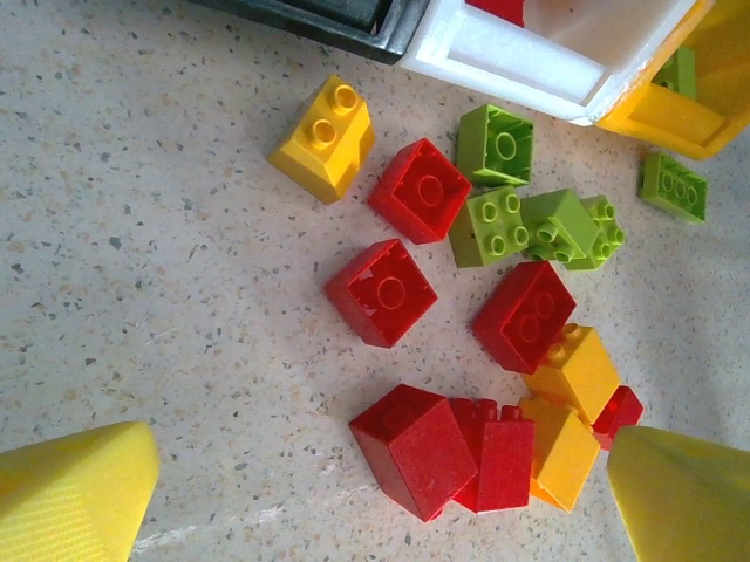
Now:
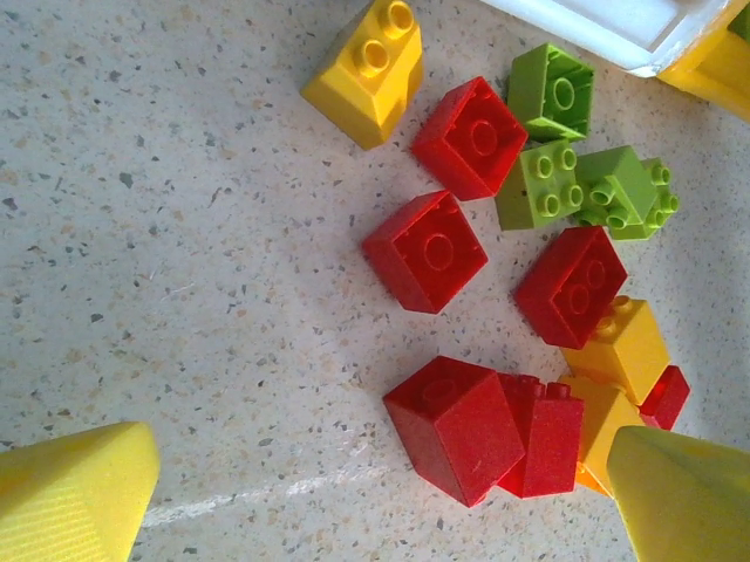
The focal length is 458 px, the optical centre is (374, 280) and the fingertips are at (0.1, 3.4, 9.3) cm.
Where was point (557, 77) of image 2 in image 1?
[499, 132]
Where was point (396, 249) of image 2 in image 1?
[351, 293]
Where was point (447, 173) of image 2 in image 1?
[399, 222]
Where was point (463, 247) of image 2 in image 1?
[414, 287]
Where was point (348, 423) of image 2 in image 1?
[317, 448]
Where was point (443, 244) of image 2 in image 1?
[395, 285]
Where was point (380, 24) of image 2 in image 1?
[329, 103]
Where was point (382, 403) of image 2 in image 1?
[348, 428]
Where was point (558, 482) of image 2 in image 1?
[512, 498]
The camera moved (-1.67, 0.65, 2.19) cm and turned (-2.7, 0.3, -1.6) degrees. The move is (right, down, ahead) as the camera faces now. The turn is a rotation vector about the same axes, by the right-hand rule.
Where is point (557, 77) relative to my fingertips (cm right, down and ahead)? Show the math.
Same point in image 1: (499, 132)
Lens distortion: small
Without the rotation = (499, 132) rotated by (2.7, -0.3, 1.6) degrees = (503, 112)
Disparity in x = 503 - 557 = -54 px
Pixels from centre = 503 - 374 = 129 px
Depth = (focal length * move right - pixels from centre * move ahead) / disparity = (458 * (-1.67) - 129 * 2.19) / (-54) = (-764.86 - 282.51) / (-54) = -1047.37 / (-54) = 19.4 cm
Right of the camera = (x - centre x) * depth / focal length = (557 - 374) * 19.4 / 458 = 7.8 cm
Down from the camera = (y - centre y) * depth / focal length = (77 - 280) * 19.4 / 458 = -8.6 cm
From the fingertips = (right, down, depth) - fingertips = (7.8, -8.6, 19.4) - (0.1, 3.4, 9.3) = (7.7, -12.0, 10.1) cm
Would closing now pinch that exact spot? no
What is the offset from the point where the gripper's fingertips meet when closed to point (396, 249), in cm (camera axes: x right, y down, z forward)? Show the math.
Same point in image 1: (351, 293)
Lens distortion: small
Without the rotation = (351, 293) rotated by (2.7, -0.3, 1.6) degrees = (349, 271)
Disparity in x = 349 - 396 = -47 px
Pixels from centre = 349 - 374 = -25 px
Depth = (focal length * move right - pixels from centre * move ahead) / disparity = (458 * (-1.67) - (-25) * 2.19) / (-47) = (-764.86 - (-54.75)) / (-47) = -710.11 / (-47) = 15.1 cm
Right of the camera = (x - centre x) * depth / focal length = (396 - 374) * 15.1 / 458 = 0.7 cm
Down from the camera = (y - centre y) * depth / focal length = (249 - 280) * 15.1 / 458 = -1.0 cm
From the fingertips = (right, down, depth) - fingertips = (0.7, -1.0, 15.1) - (0.1, 3.4, 9.3) = (0.6, -4.4, 5.8) cm
Would closing now pinch that exact spot? no
